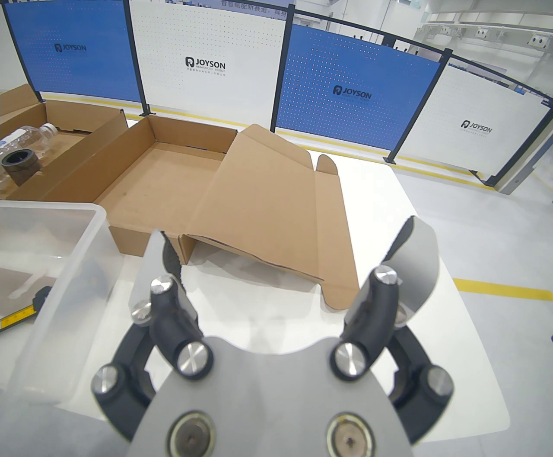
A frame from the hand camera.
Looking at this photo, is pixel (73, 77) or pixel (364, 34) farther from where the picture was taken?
pixel (73, 77)
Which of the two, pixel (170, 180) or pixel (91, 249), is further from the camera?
pixel (170, 180)
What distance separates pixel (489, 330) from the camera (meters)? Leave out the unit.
1.1
